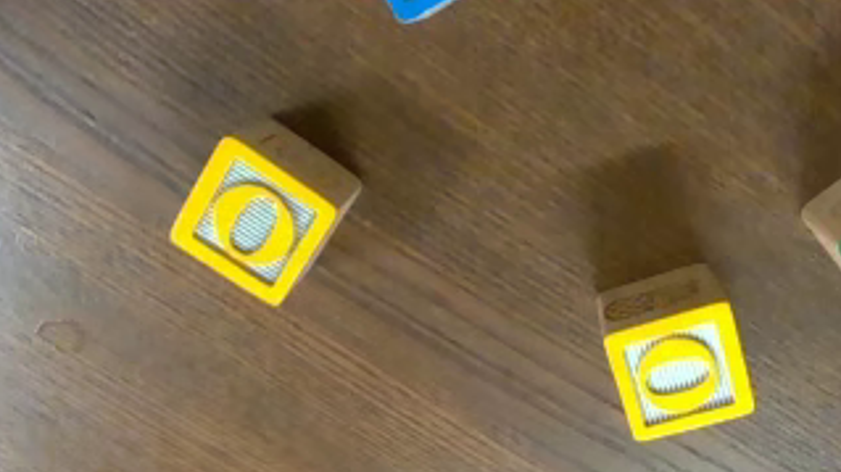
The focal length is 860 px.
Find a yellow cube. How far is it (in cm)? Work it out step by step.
Position in the image: (275, 193)
Opposite edges: (219, 274), (307, 142)
Size in pixels = sqrt((307 - 219)^2 + (274 - 142)^2) = 159 px
True size: about 3.9 cm
Depth = focal length * true size / size in pixels = 860 * 3.9 / 159 = 21.1 cm
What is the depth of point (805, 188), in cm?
21.4
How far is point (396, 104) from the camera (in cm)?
21.4
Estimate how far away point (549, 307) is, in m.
0.23
